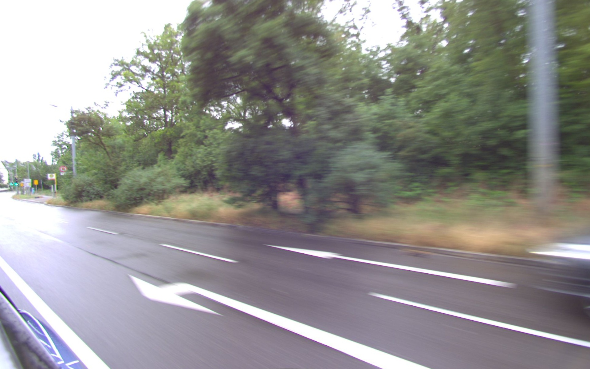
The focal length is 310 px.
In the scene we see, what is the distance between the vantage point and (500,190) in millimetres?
11970

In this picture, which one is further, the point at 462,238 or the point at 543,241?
the point at 462,238

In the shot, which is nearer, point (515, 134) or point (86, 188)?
point (515, 134)

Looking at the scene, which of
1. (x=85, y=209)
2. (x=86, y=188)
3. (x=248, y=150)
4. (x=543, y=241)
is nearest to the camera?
(x=543, y=241)

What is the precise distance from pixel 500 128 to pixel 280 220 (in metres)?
9.47

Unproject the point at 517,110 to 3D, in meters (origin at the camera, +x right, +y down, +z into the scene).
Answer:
(8.86, -2.74, 11.94)

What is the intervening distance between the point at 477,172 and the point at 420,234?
26.1 feet

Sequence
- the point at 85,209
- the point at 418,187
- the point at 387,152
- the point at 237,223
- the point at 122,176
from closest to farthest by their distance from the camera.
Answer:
the point at 387,152 → the point at 237,223 → the point at 418,187 → the point at 122,176 → the point at 85,209

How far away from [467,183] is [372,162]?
6622 millimetres

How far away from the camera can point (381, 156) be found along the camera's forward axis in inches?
330

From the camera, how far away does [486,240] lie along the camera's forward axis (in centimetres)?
629

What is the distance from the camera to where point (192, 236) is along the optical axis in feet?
42.6

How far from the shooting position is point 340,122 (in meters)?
9.52

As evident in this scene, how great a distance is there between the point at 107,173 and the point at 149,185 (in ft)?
23.4

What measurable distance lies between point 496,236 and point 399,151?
34.5ft

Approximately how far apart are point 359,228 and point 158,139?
32.6m

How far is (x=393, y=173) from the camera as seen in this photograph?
9.09 meters

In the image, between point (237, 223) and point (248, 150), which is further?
point (237, 223)

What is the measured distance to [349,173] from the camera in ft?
25.3

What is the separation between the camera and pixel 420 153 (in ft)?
46.6

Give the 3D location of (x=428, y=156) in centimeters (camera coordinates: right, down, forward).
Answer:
(621, -117, 1378)

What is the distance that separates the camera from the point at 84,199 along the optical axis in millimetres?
23127

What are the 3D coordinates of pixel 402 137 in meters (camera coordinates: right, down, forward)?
(5.23, -2.07, 14.32)
